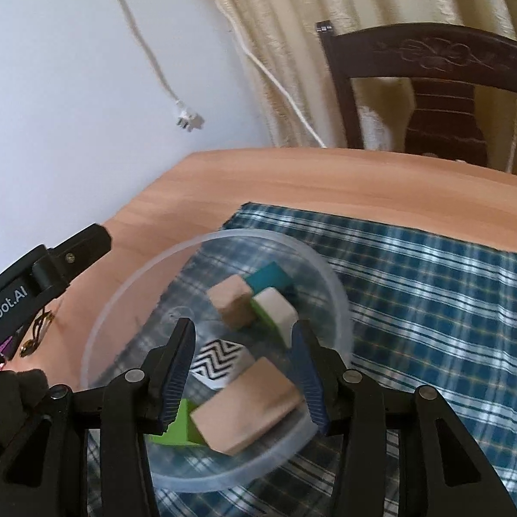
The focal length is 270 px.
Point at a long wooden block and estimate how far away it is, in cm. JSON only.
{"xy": [245, 408], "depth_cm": 13.1}
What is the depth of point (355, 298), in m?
0.190
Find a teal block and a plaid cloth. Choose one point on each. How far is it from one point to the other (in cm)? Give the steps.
Teal block: at (268, 276), depth ~ 19.8 cm
Plaid cloth: at (435, 287), depth ~ 16.6 cm
Difference across the image ~ 13.0 cm
Depth difference = 19.8 - 16.6 = 3.2 cm
Distance = sqrt(difference across the image**2 + depth difference**2) = sqrt(13.0**2 + 3.2**2) = 13.4 cm
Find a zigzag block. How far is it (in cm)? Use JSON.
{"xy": [219, 359], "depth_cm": 16.0}
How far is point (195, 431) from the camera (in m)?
0.135
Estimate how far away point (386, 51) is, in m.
0.272
